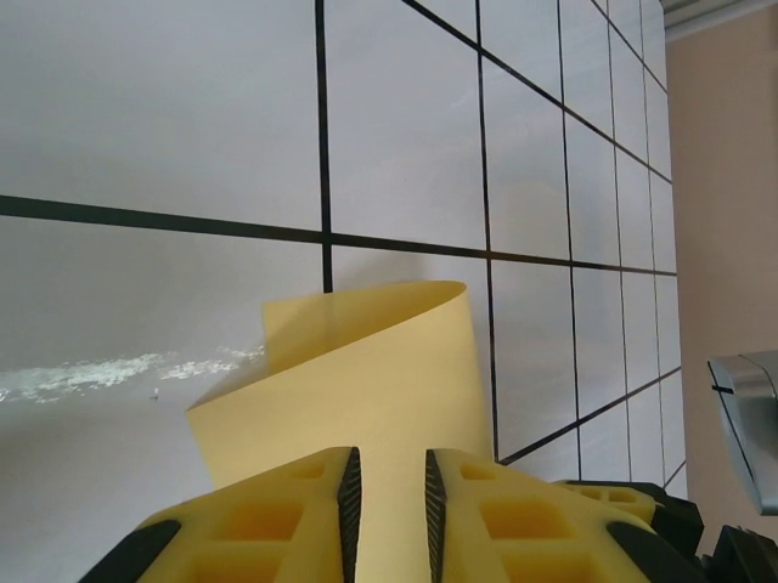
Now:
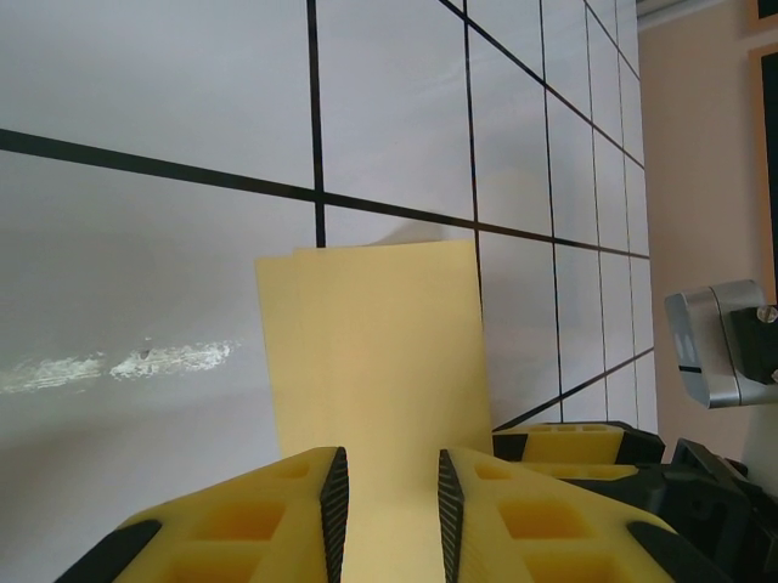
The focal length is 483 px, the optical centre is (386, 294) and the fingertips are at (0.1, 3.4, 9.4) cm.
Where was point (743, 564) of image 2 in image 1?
out of view
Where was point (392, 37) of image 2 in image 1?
[400, 71]
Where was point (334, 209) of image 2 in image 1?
[342, 249]
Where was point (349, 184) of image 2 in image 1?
[357, 222]
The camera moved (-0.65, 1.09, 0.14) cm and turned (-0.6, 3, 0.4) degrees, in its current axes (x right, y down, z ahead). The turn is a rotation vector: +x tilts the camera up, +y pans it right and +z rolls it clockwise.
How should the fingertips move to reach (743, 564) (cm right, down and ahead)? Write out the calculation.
Same point in image 1: out of view, so can't triangulate
Depth: about 13.4 cm
Right of the camera = (x - centre x) * depth / focal length = (743 - 386) * 13.4 / 483 = 9.9 cm
Down from the camera = (y - centre y) * depth / focal length = (564 - 294) * 13.4 / 483 = 7.5 cm
From the fingertips = (right, down, depth) - fingertips = (9.9, 7.5, 13.4) - (0.1, 3.4, 9.4) = (9.8, 4.1, 4.0) cm
Between the fingers? no
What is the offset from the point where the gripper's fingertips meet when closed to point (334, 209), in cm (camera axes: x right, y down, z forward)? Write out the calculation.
Same point in image 1: (342, 249)
Lens distortion: small
Corrected for the turn = (342, 249) rotated by (0.6, -3, -0.4) degrees = (316, 244)
Disparity in y = 244 - 209 = 35 px
Pixels from centre = 244 - 294 = -50 px
Depth = (focal length * move down - pixels from centre * move ahead) / disparity = (483 * 1.09 - (-50) * 0.14) / 35 = (526.47 - (-7)) / 35 = 533.47 / 35 = 15.2 cm
Right of the camera = (x - centre x) * depth / focal length = (334 - 386) * 15.2 / 483 = -1.6 cm
Down from the camera = (y - centre y) * depth / focal length = (209 - 294) * 15.2 / 483 = -2.7 cm
From the fingertips = (right, down, depth) - fingertips = (-1.6, -2.7, 15.2) - (0.1, 3.4, 9.4) = (-1.7, -6.1, 5.8) cm
Between the fingers? no
